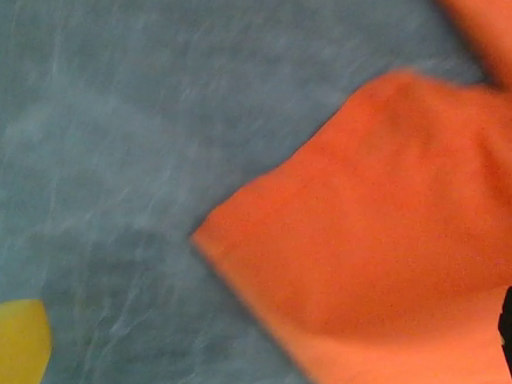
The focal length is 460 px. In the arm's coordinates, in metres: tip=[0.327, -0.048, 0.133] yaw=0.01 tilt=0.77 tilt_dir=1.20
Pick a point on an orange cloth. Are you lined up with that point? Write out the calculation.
Orange cloth: at (377, 250)
Spot straight below the gripper: (187, 284)
Gap right in the picture ≈ 0.086 m
Gap up in the picture ≈ 0.013 m
Picture right, in the arm's axes = (cos(yaw), sin(yaw)) = (cos(0.01), sin(0.01)) = (1.000, 0.010)
Picture up, in the arm's axes = (-sin(yaw), cos(yaw)) = (-0.010, 1.000)
Move = gap right · picture right + gap up · picture up = 0.086 · (1.000, 0.010) + 0.013 · (-0.010, 1.000) = (0.086, 0.014) m
New position = tip + move = (0.327, -0.048) + (0.086, 0.014) = (0.413, -0.034) m
Length of the move = √(0.086² + 0.014²) = 0.087 m
Lined up (within 0.02 m)? 0.087 ≥ 0.02, so no
